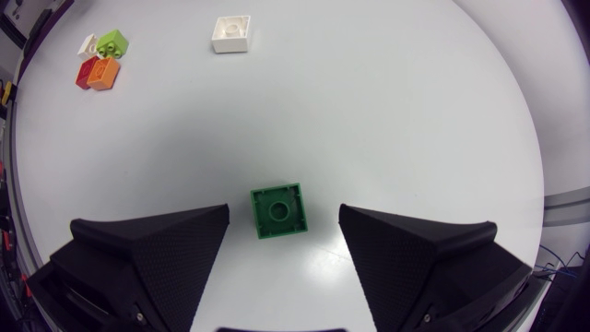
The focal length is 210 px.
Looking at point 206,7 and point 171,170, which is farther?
point 206,7

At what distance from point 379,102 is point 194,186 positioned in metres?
0.171

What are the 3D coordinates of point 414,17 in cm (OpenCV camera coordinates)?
(17.9, -19.4, 20.6)

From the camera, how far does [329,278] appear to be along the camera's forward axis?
13.9 cm

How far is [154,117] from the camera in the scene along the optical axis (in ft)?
0.524

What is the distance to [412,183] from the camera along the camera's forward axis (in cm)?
15.7

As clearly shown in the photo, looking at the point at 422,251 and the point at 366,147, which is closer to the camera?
the point at 422,251

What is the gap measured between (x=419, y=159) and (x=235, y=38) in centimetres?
19.3

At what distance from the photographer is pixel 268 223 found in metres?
0.132

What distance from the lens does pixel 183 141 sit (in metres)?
0.156

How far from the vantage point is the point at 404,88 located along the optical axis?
0.176m

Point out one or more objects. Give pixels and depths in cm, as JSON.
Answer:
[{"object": "table", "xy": [416, 110], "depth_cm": 17.2}, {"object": "dark green brick", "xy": [279, 211], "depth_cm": 13.4}]

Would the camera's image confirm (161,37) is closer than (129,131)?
No

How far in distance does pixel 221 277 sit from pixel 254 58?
186 mm

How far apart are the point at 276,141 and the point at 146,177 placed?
0.115 meters

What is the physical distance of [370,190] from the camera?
0.155 m

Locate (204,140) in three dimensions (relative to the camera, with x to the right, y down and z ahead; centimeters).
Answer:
(-6.5, -1.2, 15.7)

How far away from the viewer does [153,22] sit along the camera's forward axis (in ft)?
0.608
